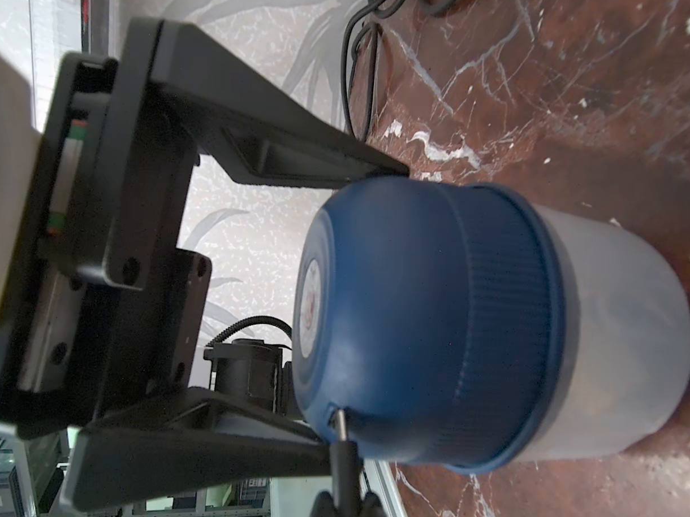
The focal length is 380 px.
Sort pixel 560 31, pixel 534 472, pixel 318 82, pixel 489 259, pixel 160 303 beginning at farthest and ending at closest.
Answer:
1. pixel 318 82
2. pixel 560 31
3. pixel 534 472
4. pixel 160 303
5. pixel 489 259

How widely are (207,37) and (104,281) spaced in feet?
0.22

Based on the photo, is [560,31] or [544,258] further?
[560,31]

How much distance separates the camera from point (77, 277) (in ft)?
0.33

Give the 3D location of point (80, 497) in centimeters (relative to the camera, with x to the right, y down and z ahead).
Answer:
(-6.5, 5.5, 8.9)

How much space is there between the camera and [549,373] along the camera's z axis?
93mm

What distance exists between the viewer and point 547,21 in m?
0.20

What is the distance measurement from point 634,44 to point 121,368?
217 millimetres

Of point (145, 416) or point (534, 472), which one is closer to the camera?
point (145, 416)

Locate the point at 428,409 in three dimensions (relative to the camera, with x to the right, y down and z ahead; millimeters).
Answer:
(20, 35, 91)

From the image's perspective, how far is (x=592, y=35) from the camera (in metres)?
0.17

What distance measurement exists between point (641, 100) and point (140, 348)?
0.661 ft

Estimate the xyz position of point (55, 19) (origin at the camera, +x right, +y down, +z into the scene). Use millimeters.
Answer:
(-347, -265, 478)

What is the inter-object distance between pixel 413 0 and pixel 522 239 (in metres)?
0.36

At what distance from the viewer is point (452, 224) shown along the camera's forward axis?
98 mm

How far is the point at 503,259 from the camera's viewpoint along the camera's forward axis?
96mm

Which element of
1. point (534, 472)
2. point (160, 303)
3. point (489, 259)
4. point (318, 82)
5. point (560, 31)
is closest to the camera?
point (489, 259)

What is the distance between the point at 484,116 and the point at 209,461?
23.2 centimetres

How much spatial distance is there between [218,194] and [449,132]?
47.5 cm

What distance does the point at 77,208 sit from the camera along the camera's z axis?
0.10 meters

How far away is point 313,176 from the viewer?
0.15m

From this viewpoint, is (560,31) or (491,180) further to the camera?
(491,180)

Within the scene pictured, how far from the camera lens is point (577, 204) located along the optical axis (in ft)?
0.55
